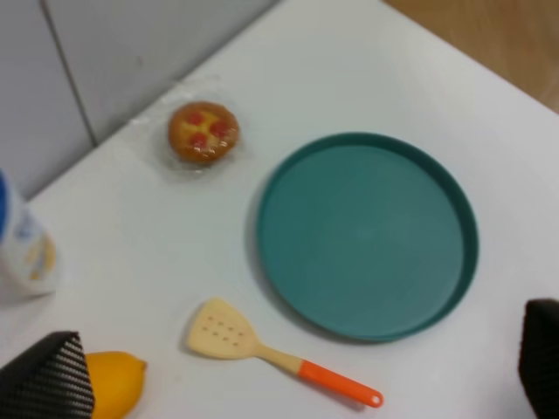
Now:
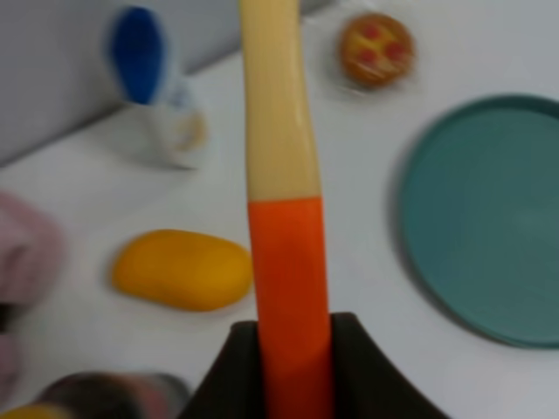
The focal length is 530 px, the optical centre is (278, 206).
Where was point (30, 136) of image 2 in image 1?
out of view
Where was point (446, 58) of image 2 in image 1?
[263, 124]
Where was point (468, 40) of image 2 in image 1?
[275, 105]
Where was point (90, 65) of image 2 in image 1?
out of view
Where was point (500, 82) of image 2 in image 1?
[311, 133]
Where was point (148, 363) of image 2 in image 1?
out of view
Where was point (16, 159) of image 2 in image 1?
out of view
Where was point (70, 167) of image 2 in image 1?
out of view
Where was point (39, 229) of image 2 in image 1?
out of view
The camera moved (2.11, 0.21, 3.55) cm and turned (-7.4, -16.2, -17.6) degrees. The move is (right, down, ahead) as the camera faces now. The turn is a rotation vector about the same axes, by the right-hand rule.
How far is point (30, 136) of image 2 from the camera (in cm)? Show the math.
Match in image 1: out of view, so can't triangulate
Depth by eye ≈ 47.7 cm
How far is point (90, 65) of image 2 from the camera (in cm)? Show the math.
Match in image 1: out of view, so can't triangulate
Depth by eye ≈ 46.5 cm
